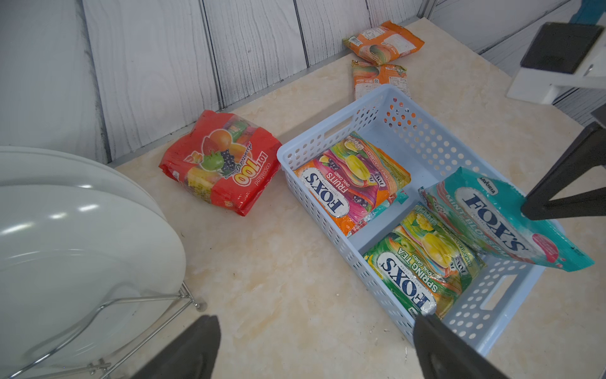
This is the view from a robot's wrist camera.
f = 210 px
Q1. Is the teal mint bag at (476, 204) to the gripper's left or to its right?
A. left
B. right
A1. B

Q2. need to line the fingers up with the white plate at (89, 249), which way, left or right?
A. right
B. left
A2. B

Q3. In this image, how far are the gripper's fingertips from the red bag at (222, 161)?
A. 11.7 inches
B. 6.0 inches
A3. A

Q4. 1 inch forward along the gripper axis — would that still leave it short of the white plate at (89, 249)?
A. Yes
B. No
A4. A

